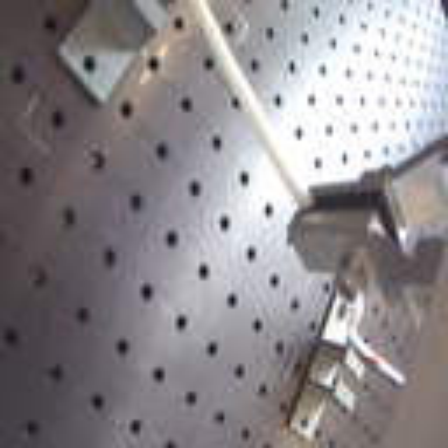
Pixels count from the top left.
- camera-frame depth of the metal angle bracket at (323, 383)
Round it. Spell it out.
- Eleven inches
